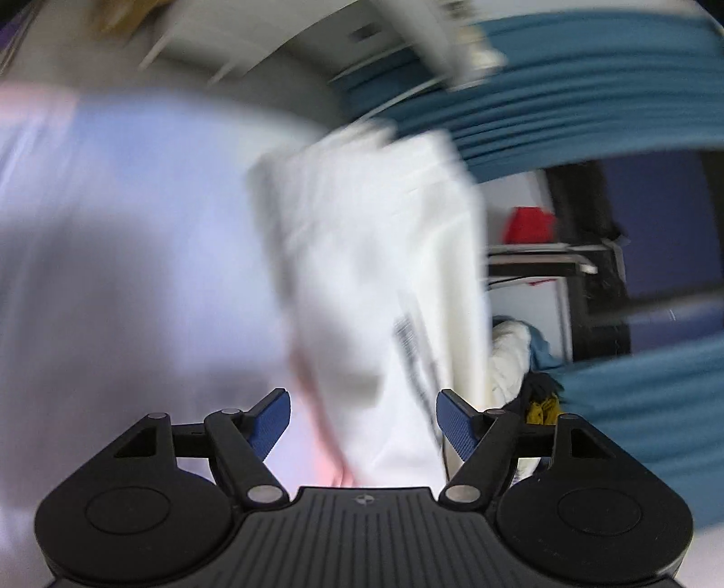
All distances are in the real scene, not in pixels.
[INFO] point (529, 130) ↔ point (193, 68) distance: 5 ft
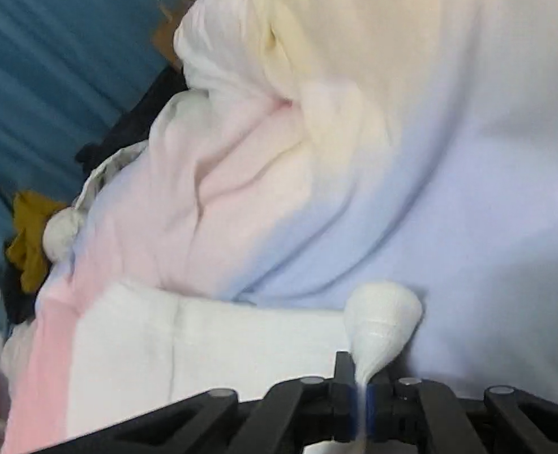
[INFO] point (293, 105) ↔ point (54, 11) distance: 5 ft
